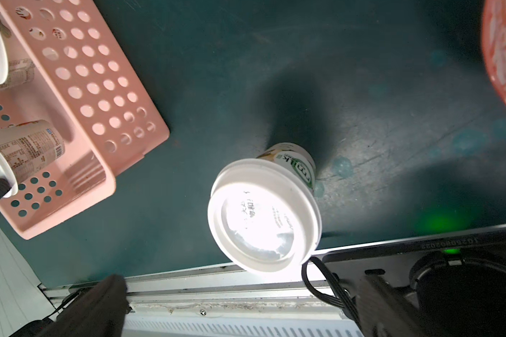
How wide does the hand have to open to take the yogurt cup at (262, 213)? Tell me briefly.
6.6 centimeters, roughly.
Can you tell how far the yogurt cup at (262, 213) is from the camera? Tell me briefly.
13.8 centimeters, roughly.
